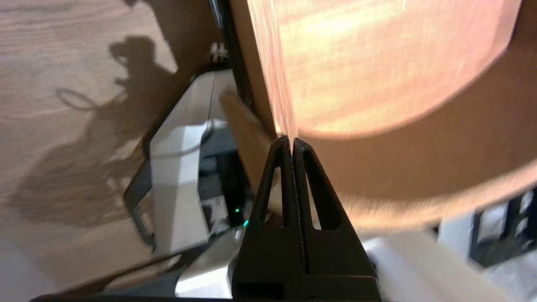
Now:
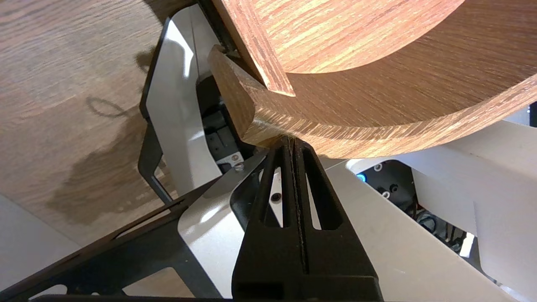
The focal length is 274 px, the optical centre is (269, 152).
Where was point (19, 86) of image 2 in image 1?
[16, 88]
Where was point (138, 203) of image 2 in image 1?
[103, 221]
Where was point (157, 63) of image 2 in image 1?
[173, 108]
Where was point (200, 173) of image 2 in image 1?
[182, 212]
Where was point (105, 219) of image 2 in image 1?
[63, 232]
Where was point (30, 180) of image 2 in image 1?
out of view
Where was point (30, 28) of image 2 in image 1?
[49, 39]
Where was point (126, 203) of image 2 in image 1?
[90, 219]
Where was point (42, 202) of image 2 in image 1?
out of view
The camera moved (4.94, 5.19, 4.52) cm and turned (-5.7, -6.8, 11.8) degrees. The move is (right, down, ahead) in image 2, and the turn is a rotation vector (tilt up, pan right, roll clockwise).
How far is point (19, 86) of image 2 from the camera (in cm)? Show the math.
In image 1: (16, 88)
Lens distortion: small
With the camera's turn undone = (16, 88) rotated by (5.7, 6.8, -11.8) degrees = (57, 113)
Disparity in x = 57 - 19 = 38 px
Pixels from centre = 57 - 269 = -212 px
Depth = (focal length · move right - pixels from centre · move ahead) / disparity = (274 · 4.94 - (-212) · 4.52) / 38 = (1353.56 - (-958.24)) / 38 = 2311.8 / 38 = 60.8 cm
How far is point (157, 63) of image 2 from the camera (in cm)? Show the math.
In image 1: (173, 108)
Lens distortion: small
With the camera's turn undone = (173, 108) rotated by (5.7, 6.8, -11.8) degrees = (197, 99)
Disparity in x = 197 - 157 = 40 px
Pixels from centre = 197 - 269 = -72 px
Depth = (focal length · move right - pixels from centre · move ahead) / disparity = (274 · 4.94 - (-72) · 4.52) / 40 = (1353.56 - (-325.44)) / 40 = 1679 / 40 = 42.0 cm
